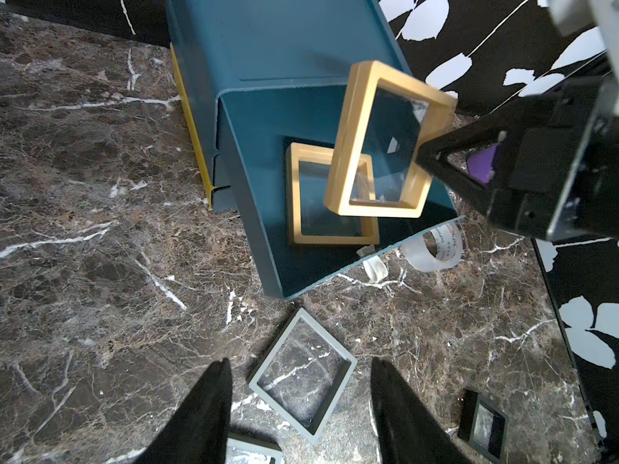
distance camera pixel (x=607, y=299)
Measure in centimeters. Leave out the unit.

56.6

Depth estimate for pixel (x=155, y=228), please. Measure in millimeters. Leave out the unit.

337

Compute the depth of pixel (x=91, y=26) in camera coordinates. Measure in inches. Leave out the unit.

14.8

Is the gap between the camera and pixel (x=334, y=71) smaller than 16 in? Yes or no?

yes

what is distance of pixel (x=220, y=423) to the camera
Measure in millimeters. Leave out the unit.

70

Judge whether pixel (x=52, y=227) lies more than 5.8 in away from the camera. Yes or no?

yes

